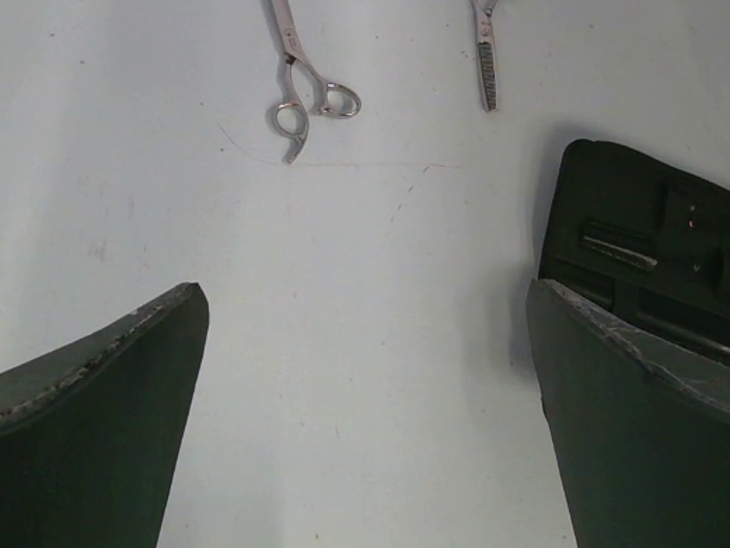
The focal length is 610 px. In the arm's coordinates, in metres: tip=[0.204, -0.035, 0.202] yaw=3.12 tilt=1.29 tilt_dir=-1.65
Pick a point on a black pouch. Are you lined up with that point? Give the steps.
Black pouch: at (702, 266)
Where the gripper would land if lowered straight down: (292, 400)
Gap right in the image ≈ 0.274 m
Gap up in the image ≈ 0.094 m
Image right, in the arm's axes = (cos(yaw), sin(yaw)) = (cos(3.12), sin(3.12)) = (-1.000, 0.022)
Image up, in the arm's axes = (-sin(yaw), cos(yaw)) = (-0.022, -1.000)
Move = gap right × image right + gap up × image up = 0.274 × (-1.000, 0.022) + 0.094 × (-0.022, -1.000) = (-0.276, -0.088) m
Goal = tip + move = (0.204, -0.035) + (-0.276, -0.088) = (-0.072, -0.123) m
Distance to move = √((-0.276)² + (-0.088)²) = 0.290 m
Lined up (within 0.02 m)? 0.290 ≥ 0.02, so no
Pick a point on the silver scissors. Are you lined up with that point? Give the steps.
Silver scissors: at (294, 56)
Where the gripper would land if lowered straight down: (292, 400)
Gap right in the image ≈ -0.011 m
Gap up in the image ≈ 0.226 m
Image right, in the arm's axes = (cos(yaw), sin(yaw)) = (cos(3.12), sin(3.12)) = (-1.000, 0.022)
Image up, in the arm's axes = (-sin(yaw), cos(yaw)) = (-0.022, -1.000)
Move = gap right × image right + gap up × image up = -0.011 × (-1.000, 0.022) + 0.226 × (-0.022, -1.000) = (0.006, -0.226) m
Goal = tip + move = (0.204, -0.035) + (0.006, -0.226) = (0.210, -0.261) m
Distance to move = √(0.006² + (-0.226)²) = 0.226 m
Lined up (within 0.02 m)? 0.226 ≥ 0.02, so no
